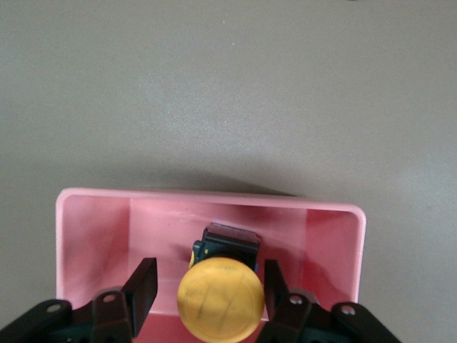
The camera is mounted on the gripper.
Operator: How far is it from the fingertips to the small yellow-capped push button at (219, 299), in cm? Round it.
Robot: 5 centimeters
